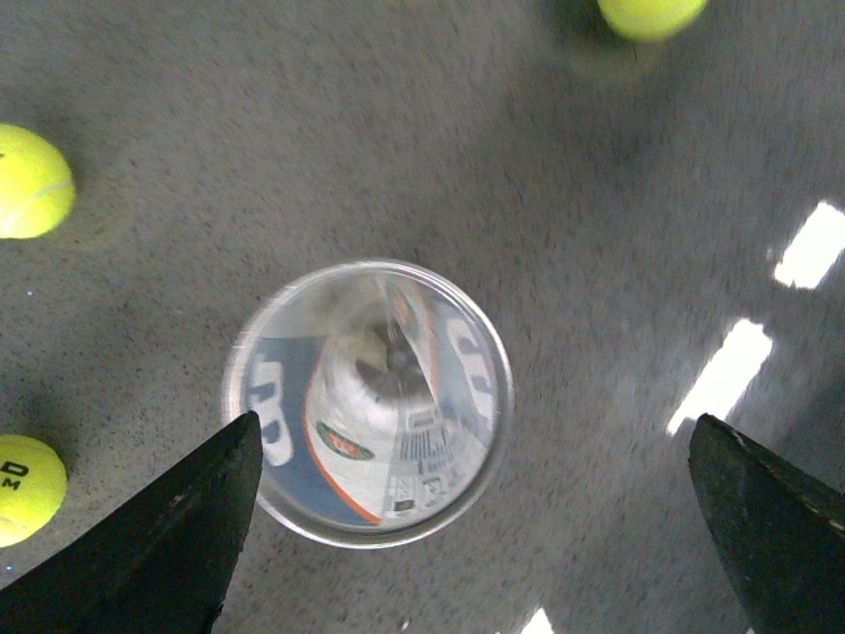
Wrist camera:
How far is the yellow tennis ball at (36, 178) from where the picture was taken? In cm, please. Roughly is fine.
30 centimeters
Horizontally speaking, is the yellow tennis ball at (36, 178) right of the tool tip? Yes or no?
no
